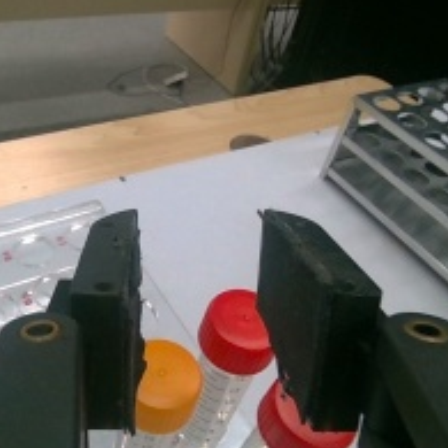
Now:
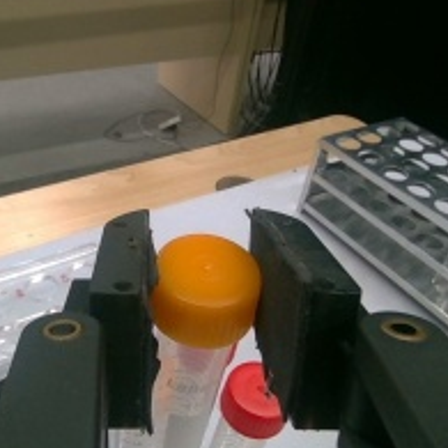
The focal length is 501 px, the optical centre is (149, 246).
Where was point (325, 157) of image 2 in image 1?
[357, 118]
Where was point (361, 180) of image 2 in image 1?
[396, 146]
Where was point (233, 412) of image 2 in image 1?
[277, 435]
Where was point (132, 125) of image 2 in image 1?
[136, 78]
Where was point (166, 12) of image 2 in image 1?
out of view
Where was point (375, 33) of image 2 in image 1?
out of view
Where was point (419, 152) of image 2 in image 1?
out of view
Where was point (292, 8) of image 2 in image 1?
out of view
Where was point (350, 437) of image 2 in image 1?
on the gripper
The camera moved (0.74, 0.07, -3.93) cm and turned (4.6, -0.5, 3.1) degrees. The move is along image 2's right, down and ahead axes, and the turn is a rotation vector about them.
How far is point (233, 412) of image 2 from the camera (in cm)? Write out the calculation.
Match in image 1: (277, 435)
Lens distortion: small
Without the rotation = (277, 435) rotated by (-4.6, 0.5, -3.1) degrees = (298, 475)
Shift in x = 298 − 233 = 65 px
Pixels from centre = 298 − 149 = 149 px
Depth = (focal length × move right − pixels from centre × move ahead) ÷ shift = (501 × 0.74 − 149 × (-3.93)) ÷ 65 = (370.74 − (-585.57)) ÷ 65 = 956.31 ÷ 65 = 14.7 cm
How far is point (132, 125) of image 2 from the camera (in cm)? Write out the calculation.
Match in image 1: (136, 78)
Lens distortion: small
Without the rotation = (136, 78) rotated by (-4.6, 0.5, -3.1) degrees = (133, 122)
Shift in y = 122 − 125 = -3 px, too small to triangulate
Estimated depth ≈ 202.6 cm
